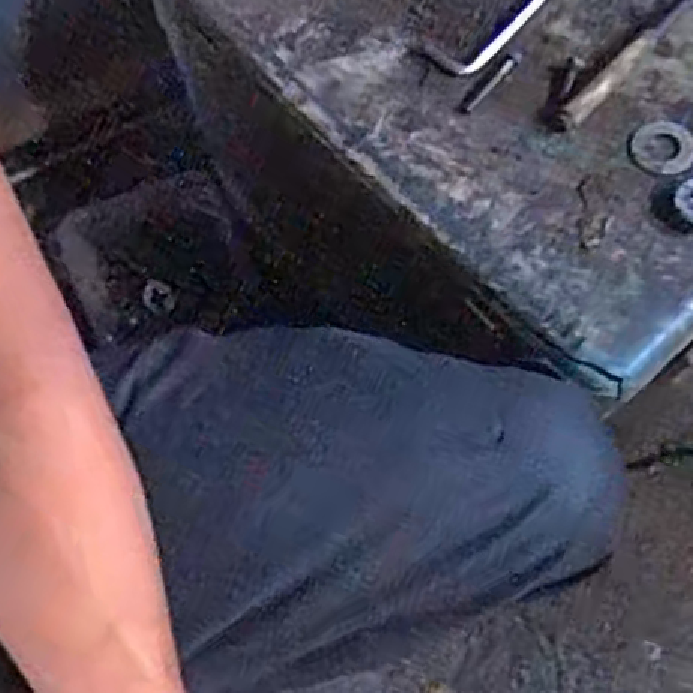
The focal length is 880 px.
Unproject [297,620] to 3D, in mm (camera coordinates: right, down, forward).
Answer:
(-44, 251, 828)

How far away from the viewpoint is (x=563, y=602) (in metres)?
0.82

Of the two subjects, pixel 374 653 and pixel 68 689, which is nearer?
pixel 68 689

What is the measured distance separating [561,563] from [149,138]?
0.52 meters

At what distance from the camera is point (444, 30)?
0.64 metres

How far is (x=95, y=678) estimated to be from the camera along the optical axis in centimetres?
37.7

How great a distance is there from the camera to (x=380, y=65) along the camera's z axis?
24.65 inches

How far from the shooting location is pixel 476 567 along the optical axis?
32.37 inches

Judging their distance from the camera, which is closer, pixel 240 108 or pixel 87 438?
pixel 87 438

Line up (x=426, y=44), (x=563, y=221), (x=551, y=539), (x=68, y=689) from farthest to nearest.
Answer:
(x=551, y=539) > (x=426, y=44) > (x=563, y=221) > (x=68, y=689)

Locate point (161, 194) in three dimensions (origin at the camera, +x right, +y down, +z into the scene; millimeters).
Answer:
(-139, -115, 663)

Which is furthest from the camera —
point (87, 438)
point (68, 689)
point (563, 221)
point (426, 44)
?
point (426, 44)

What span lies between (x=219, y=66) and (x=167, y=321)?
214 millimetres

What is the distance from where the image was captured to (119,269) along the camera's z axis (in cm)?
70.3

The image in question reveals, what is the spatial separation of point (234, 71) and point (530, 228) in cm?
23.8

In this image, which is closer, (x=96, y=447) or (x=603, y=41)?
(x=96, y=447)

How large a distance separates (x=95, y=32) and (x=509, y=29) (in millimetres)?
299

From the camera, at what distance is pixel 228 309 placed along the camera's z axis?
2.251 ft

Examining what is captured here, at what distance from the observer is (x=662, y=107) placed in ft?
1.97

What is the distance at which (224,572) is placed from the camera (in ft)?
2.69

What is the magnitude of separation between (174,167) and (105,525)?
35.8cm

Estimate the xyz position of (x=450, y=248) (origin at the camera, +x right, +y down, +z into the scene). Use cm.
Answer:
(6.8, -6.4, 57.1)

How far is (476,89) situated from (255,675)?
1.808 ft
